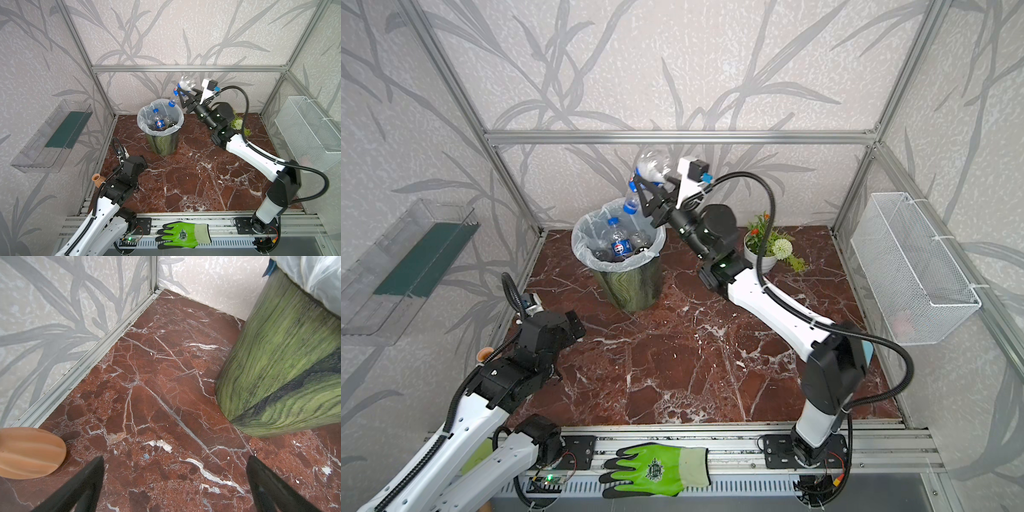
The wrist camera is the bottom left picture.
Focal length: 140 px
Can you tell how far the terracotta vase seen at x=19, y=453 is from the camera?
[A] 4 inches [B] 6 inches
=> [B]
